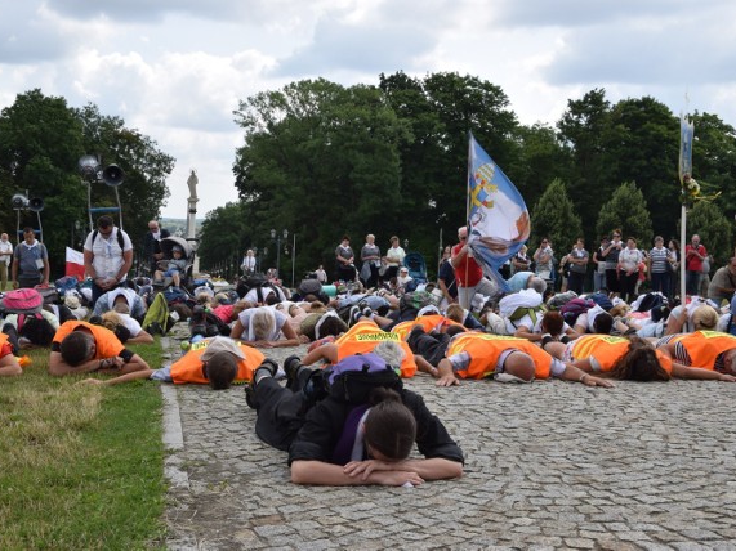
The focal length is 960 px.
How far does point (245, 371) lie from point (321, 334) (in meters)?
3.69

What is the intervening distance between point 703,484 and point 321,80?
6404 centimetres

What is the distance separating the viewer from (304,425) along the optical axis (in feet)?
19.9

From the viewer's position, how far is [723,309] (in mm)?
15755

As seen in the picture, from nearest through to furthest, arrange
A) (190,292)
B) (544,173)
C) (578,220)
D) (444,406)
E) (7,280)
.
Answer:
(444,406)
(190,292)
(7,280)
(578,220)
(544,173)

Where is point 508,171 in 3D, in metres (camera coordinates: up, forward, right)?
(7.18, 66.72, 9.72)

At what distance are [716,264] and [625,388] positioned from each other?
47299 millimetres

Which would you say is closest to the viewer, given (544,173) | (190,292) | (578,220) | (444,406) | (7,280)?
(444,406)

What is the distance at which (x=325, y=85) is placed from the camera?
222 feet

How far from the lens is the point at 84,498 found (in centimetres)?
541

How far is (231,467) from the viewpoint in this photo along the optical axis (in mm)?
6436

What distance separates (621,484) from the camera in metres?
6.14

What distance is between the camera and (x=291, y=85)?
2699 inches

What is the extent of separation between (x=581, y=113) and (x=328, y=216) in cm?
2021

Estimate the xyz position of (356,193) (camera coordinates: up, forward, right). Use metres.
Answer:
(5.49, 64.43, -0.78)

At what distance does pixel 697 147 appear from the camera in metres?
66.0

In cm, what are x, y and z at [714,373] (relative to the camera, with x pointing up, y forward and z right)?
(-114, 1115, 400)

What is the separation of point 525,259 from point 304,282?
9.11 m

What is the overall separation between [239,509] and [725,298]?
14082mm

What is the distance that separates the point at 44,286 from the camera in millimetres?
17815

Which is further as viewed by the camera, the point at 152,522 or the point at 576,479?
the point at 576,479

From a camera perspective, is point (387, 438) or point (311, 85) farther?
point (311, 85)

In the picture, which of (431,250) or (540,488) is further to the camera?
(431,250)
